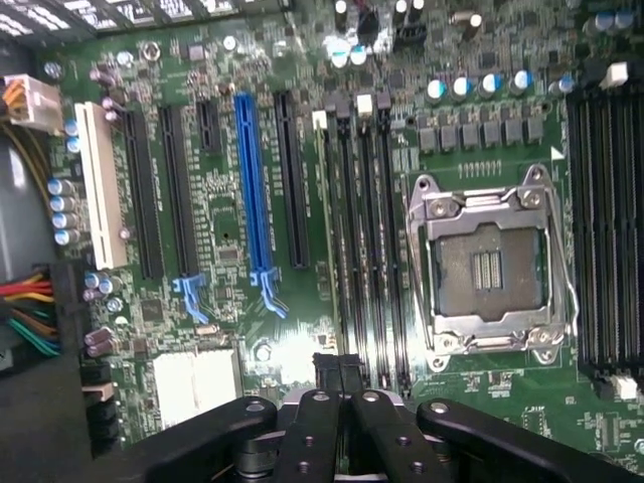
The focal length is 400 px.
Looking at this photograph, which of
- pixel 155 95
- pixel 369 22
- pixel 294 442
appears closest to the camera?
pixel 294 442

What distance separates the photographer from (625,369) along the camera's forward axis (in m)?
0.19

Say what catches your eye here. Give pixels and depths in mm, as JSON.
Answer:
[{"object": "socket", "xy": [490, 264], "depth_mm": 201}]

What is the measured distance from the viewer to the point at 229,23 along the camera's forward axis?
0.673 ft

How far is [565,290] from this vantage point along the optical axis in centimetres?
19.9

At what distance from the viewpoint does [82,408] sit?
0.20 meters

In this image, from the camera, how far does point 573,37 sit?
0.19m

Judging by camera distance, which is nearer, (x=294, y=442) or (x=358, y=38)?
(x=294, y=442)

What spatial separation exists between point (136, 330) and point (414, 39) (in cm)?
21.3

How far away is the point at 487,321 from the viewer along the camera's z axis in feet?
0.67

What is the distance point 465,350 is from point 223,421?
149 millimetres

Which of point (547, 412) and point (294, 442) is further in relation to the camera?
point (547, 412)

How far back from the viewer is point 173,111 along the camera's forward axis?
0.692 feet

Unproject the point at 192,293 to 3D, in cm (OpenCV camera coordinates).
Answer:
(-6.6, 2.4, 20.5)

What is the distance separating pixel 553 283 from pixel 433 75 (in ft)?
0.40

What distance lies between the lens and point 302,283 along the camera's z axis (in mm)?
213

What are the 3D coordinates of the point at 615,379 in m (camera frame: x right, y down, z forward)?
(0.144, 0.066, 0.192)

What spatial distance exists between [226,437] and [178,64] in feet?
0.63
